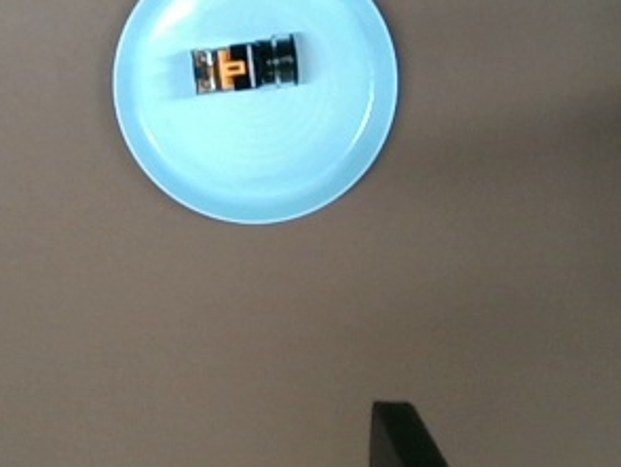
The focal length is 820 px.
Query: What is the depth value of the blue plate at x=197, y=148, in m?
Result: Roughly 0.548 meters from the viewpoint.
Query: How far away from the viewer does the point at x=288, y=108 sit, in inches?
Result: 21.4 inches from the camera.
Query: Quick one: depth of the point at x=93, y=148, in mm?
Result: It's roughly 553 millimeters from the lens.
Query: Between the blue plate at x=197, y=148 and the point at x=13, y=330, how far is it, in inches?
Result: They're about 7.7 inches apart.
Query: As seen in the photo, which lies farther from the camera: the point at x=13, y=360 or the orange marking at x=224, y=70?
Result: I'd go with the point at x=13, y=360.
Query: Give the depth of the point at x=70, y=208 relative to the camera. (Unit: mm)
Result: It's roughly 564 millimeters from the lens.
